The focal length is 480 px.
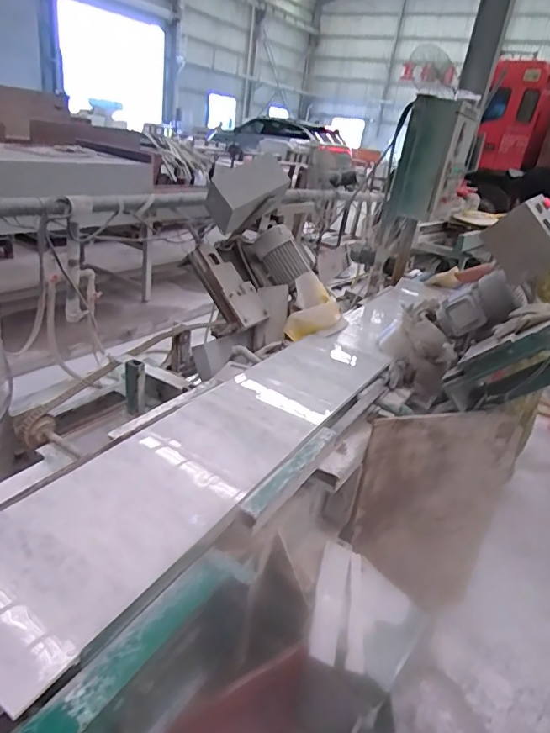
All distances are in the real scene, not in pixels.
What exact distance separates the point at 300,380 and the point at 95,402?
120.1cm

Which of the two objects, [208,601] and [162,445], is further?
[162,445]

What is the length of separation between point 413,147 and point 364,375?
4.126 feet

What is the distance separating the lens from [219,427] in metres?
1.127

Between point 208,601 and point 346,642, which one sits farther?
point 346,642

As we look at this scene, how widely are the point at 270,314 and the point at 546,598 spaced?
1.409 meters

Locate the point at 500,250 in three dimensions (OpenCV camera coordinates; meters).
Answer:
(0.581, -0.298, 1.230)

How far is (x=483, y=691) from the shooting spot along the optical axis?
1378mm

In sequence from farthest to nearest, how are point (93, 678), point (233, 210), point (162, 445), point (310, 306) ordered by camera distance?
1. point (310, 306)
2. point (233, 210)
3. point (162, 445)
4. point (93, 678)

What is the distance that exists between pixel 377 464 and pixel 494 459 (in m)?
0.415

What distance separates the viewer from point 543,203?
1251 millimetres

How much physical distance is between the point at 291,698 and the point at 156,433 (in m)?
0.631

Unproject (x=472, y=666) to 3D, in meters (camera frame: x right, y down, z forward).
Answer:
(0.594, 0.903, 1.439)

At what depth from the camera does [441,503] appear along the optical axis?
1.410 meters

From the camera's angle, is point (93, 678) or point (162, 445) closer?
point (93, 678)

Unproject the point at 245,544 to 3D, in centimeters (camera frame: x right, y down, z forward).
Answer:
(-6.0, 35.8, 96.1)

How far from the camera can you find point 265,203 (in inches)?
64.01

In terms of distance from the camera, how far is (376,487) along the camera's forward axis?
1298 mm

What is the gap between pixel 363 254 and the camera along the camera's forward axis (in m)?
2.846

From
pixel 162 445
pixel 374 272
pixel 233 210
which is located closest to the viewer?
pixel 162 445

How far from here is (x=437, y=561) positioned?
59.00 inches

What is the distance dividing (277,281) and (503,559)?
1.338m

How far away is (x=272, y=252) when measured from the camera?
1.730 metres
